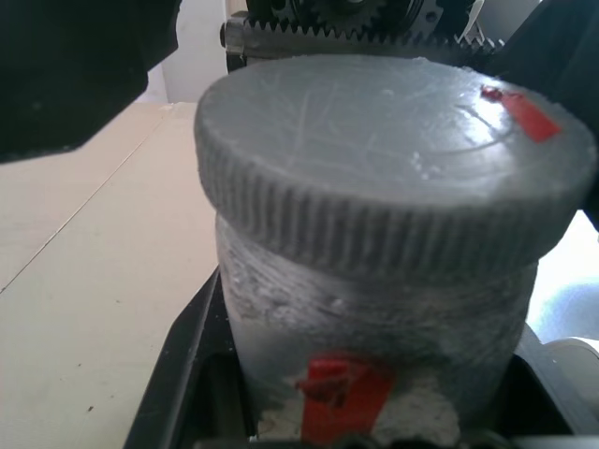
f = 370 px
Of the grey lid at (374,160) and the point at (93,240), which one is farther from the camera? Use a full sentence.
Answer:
Comparing the grey lid at (374,160) and the point at (93,240), the more distant object is the point at (93,240).
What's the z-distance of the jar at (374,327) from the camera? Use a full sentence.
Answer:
The estimated depth of the jar at (374,327) from the camera is 0.055 meters.
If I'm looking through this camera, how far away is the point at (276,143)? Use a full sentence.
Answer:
Seen from the camera, the point at (276,143) lies at a depth of 0.053 meters.
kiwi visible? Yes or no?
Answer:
No
